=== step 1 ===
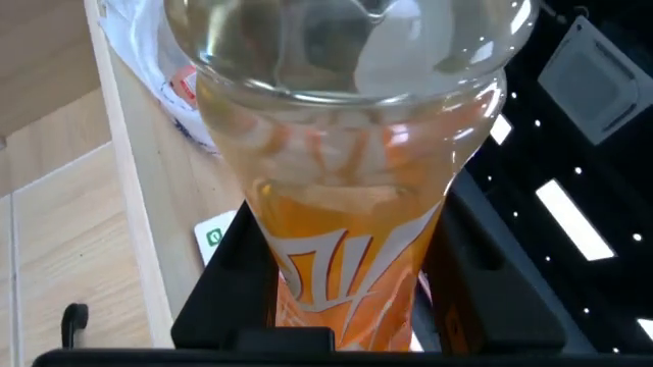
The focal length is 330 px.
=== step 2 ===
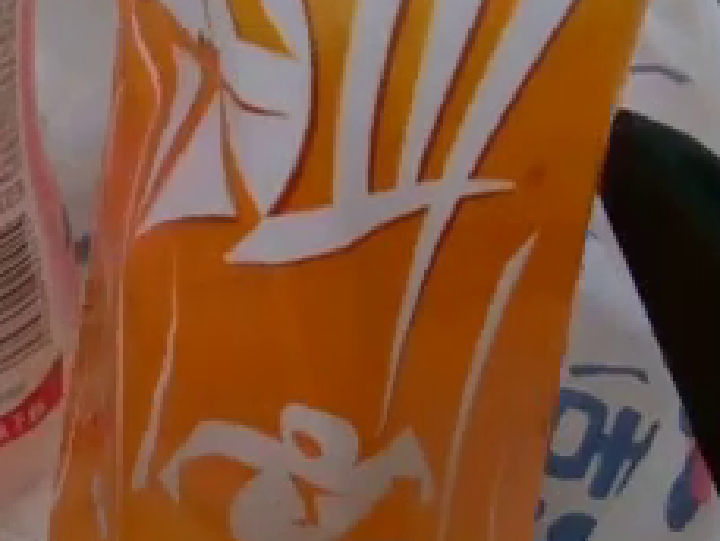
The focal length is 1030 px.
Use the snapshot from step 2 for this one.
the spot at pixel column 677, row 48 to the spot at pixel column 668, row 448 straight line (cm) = 7.4
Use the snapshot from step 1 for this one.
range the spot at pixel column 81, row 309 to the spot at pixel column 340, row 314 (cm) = 32.3
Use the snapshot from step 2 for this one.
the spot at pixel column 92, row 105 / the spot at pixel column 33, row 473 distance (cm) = 10.1
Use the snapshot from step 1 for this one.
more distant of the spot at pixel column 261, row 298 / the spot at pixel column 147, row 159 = spot at pixel column 147, row 159
